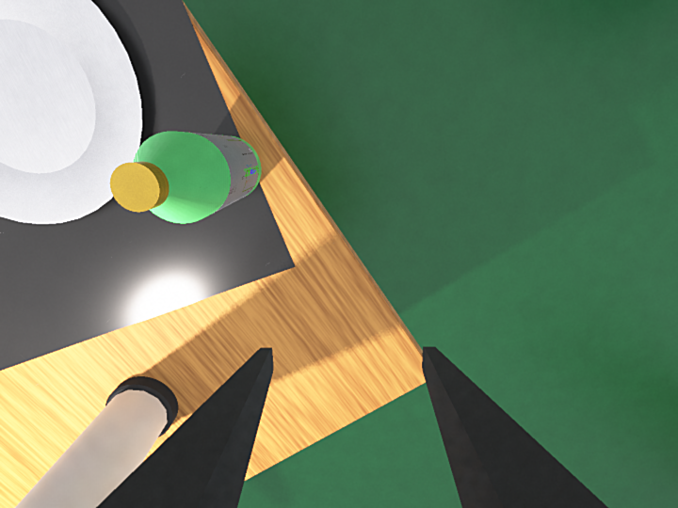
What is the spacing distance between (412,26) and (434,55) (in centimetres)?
10.4

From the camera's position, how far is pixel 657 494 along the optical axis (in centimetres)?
157.3

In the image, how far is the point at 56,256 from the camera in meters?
0.445

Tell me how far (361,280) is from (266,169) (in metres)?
0.173

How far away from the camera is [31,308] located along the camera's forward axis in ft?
1.525

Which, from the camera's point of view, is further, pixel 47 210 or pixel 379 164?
pixel 379 164

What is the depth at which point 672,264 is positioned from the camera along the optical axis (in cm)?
127.6

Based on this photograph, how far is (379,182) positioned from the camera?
1.203m

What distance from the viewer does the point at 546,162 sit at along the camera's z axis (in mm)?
1180

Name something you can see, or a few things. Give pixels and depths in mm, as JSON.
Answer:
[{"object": "bottle", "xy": [186, 175], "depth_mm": 252}, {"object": "plate", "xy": [62, 109], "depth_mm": 393}]

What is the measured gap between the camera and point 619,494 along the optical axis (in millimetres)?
1574

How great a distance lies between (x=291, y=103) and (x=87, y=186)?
0.837m

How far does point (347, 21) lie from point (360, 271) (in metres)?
0.940

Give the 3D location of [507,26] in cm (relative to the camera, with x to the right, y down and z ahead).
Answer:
(49.4, -66.8, 107.1)

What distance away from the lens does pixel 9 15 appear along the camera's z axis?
0.367 metres

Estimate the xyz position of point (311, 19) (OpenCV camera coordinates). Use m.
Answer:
(-0.081, -0.689, 1.069)

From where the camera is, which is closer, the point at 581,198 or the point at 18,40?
the point at 18,40

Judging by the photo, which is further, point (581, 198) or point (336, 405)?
point (581, 198)
